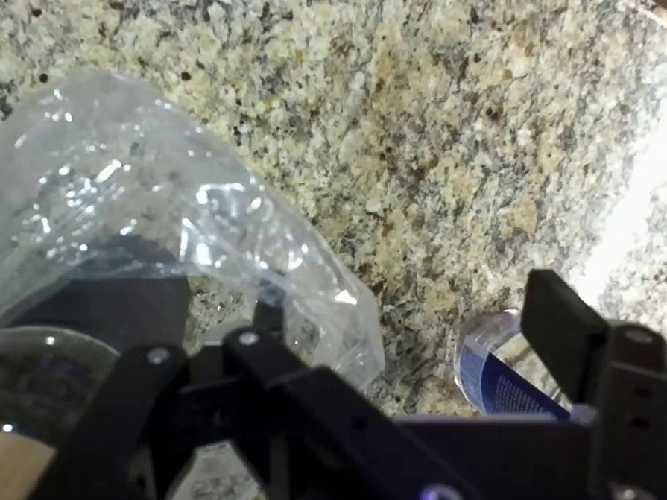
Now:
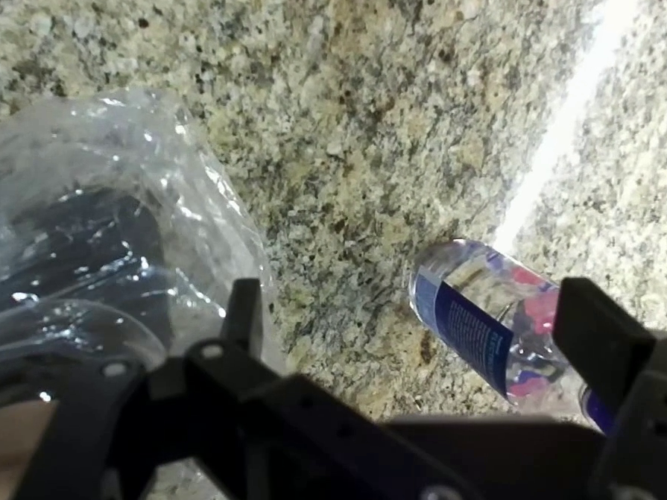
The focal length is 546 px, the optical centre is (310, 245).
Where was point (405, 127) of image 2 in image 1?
[450, 186]
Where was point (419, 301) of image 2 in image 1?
[464, 375]
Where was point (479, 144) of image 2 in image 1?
[531, 207]
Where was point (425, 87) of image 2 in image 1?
[472, 146]
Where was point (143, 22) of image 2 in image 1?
[186, 75]
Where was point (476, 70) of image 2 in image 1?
[527, 129]
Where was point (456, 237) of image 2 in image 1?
[507, 307]
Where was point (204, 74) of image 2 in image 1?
[242, 127]
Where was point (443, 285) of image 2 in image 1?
[490, 357]
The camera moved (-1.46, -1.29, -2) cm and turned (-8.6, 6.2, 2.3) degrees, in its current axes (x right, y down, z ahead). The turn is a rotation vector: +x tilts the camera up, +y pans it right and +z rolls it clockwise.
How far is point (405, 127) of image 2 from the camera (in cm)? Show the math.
Same point in image 1: (450, 186)
Lens distortion: small
With the camera's turn undone = (450, 186) rotated by (8.6, -6.2, -2.3) degrees = (387, 99)
Disparity in y = 99 − 127 = -28 px
Pixels from centre = 99 − 245 = -146 px
Depth = (focal length × move down − pixels from centre × move ahead) ÷ disparity = (546 × (-1.29) − (-146) × (-2)) ÷ (-28) = (-704.34 − 292) ÷ (-28) = -996.34 ÷ (-28) = 35.6 cm
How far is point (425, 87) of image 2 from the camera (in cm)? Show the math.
Same point in image 1: (472, 146)
Lens distortion: small
With the camera's turn undone = (472, 146) rotated by (8.6, -6.2, -2.3) degrees = (409, 57)
Disparity in y = 57 − 87 = -30 px
Pixels from centre = 57 − 245 = -188 px
Depth = (focal length × move down − pixels from centre × move ahead) ÷ disparity = (546 × (-1.29) − (-188) × (-2)) ÷ (-30) = (-704.34 − 376) ÷ (-30) = -1080.34 ÷ (-30) = 36.0 cm
